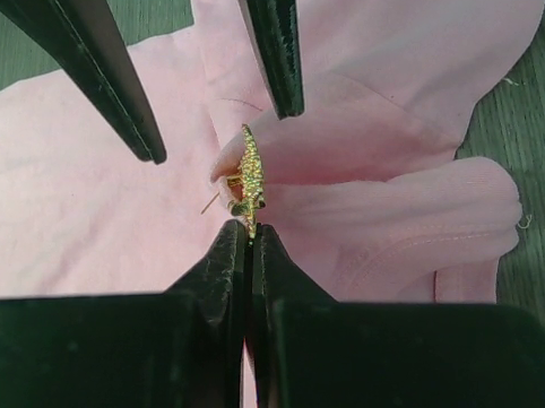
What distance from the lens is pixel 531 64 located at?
0.178 m

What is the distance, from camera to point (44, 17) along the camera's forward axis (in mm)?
84

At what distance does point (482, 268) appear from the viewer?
17.4 cm

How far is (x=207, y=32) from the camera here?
0.255 m

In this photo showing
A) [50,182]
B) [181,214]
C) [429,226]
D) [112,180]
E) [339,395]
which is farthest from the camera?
[50,182]

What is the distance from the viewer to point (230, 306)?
0.080 metres

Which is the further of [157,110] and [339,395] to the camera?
[157,110]

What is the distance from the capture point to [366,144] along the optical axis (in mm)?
182

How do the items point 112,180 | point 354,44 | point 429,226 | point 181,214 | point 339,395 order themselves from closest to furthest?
1. point 339,395
2. point 429,226
3. point 354,44
4. point 181,214
5. point 112,180

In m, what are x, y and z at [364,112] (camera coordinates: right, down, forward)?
(0.037, -0.037, 0.178)

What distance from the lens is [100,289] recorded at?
26.7cm

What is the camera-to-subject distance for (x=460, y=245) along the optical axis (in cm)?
16.8

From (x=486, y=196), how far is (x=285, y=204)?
0.243 ft

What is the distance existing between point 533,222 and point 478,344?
0.530 feet

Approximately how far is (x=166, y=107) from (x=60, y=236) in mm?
114

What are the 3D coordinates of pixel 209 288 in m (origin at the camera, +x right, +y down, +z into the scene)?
(-0.013, 0.017, 0.090)

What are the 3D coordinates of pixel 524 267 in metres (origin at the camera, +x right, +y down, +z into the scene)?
(0.096, 0.024, 0.171)

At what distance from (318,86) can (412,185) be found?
0.177 feet

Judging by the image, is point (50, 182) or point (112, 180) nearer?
point (112, 180)

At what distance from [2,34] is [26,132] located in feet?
0.359

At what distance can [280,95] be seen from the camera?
11.4 centimetres

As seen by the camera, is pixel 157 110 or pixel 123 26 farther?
pixel 123 26

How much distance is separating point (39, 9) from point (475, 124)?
166 millimetres
